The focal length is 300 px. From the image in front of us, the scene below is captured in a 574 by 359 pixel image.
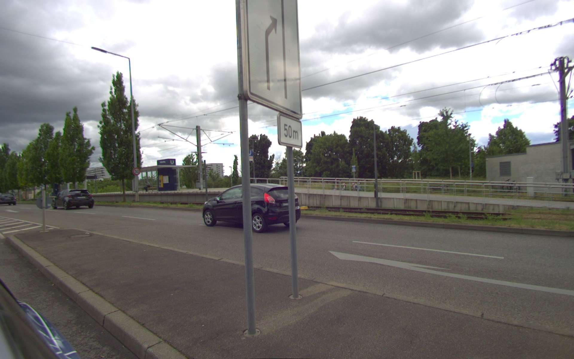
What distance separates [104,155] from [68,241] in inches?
787

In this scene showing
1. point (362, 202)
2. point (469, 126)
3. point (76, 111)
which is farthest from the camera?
point (76, 111)

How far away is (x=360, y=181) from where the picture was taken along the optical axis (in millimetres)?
17804

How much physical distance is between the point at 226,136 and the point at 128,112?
34.3ft

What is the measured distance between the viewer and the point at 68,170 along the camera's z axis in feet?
101

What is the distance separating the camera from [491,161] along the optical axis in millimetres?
29495

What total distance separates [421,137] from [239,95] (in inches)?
1718

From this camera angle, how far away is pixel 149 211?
17327 millimetres

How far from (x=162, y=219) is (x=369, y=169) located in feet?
128

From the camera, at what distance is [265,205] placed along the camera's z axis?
8.75m

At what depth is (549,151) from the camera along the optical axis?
76.5 feet

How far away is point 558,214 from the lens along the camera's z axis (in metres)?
11.3

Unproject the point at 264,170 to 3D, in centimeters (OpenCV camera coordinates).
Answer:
(-348, -138, 5651)

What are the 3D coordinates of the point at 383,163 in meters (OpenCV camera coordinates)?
(14.43, -2.04, 42.68)

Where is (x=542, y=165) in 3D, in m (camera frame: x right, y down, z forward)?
(20.84, -0.99, 23.89)

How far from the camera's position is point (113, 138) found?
2418 centimetres

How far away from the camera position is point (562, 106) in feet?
59.7

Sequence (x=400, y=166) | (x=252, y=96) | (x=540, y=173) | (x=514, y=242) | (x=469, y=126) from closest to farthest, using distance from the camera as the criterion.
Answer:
(x=252, y=96) → (x=514, y=242) → (x=540, y=173) → (x=469, y=126) → (x=400, y=166)

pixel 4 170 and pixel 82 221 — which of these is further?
pixel 4 170

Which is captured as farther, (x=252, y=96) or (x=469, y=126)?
(x=469, y=126)

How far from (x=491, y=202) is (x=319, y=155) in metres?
29.5

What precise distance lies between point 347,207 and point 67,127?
3027cm
